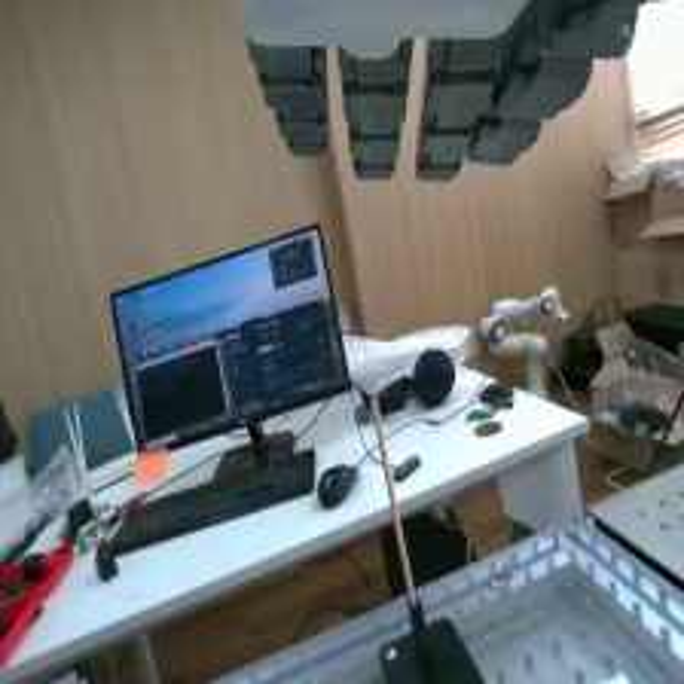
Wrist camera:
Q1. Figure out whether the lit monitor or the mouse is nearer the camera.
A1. The mouse.

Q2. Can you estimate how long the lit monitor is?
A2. 54.4 centimeters.

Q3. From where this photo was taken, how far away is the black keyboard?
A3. 89.8 centimeters.

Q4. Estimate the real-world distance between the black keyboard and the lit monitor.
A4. 31.0 centimeters.

